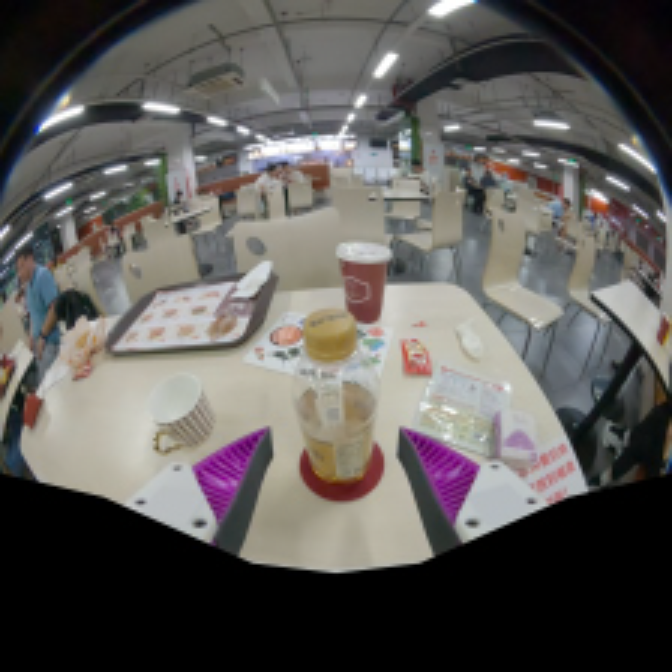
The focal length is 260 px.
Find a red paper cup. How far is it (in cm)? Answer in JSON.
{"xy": [364, 283], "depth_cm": 40.4}
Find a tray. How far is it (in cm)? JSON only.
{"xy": [187, 313], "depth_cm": 52.2}
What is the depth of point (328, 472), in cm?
20.9
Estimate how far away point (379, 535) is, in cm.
18.6
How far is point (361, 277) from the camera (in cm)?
39.9
